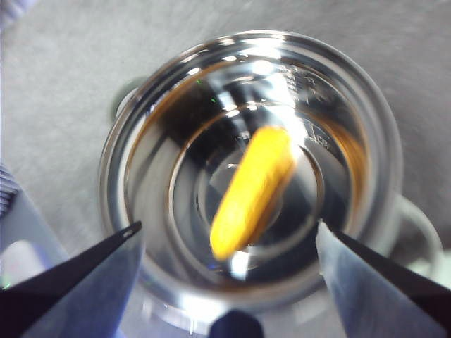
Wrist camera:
the sage-green round steamer @ 165,148 left/right of gripper	Left.
range to the stubby yellow corn @ 252,190 from gripper tips	15 centimeters.
axial distance tip to the sage-green round steamer @ 165,148	20 centimeters.
